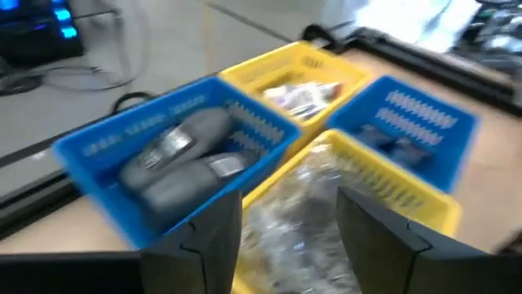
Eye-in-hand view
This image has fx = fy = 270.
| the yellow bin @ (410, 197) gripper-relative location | Right: 101 mm / down: 46 mm / forward: 78 mm |
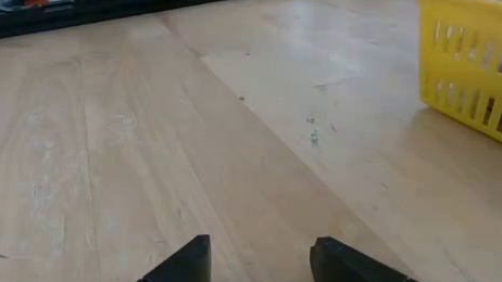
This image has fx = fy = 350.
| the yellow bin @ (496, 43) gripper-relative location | Right: 100 mm / up: 61 mm / forward: 59 mm |
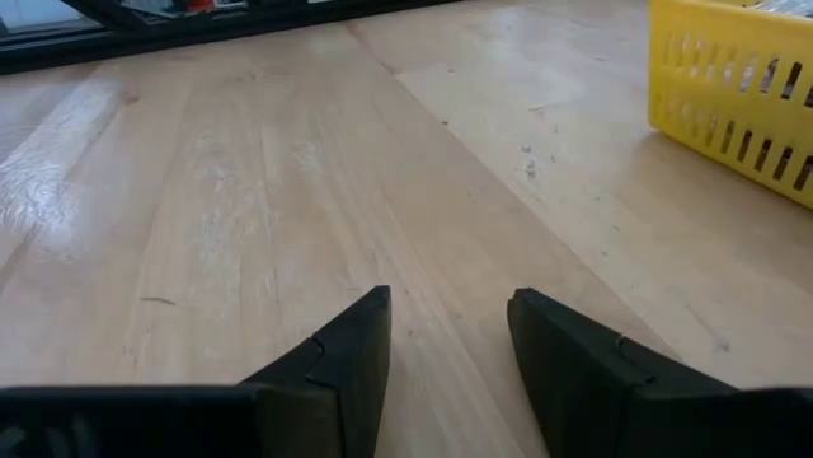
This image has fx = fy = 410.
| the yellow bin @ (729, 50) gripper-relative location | Right: 104 mm / up: 65 mm / forward: 64 mm |
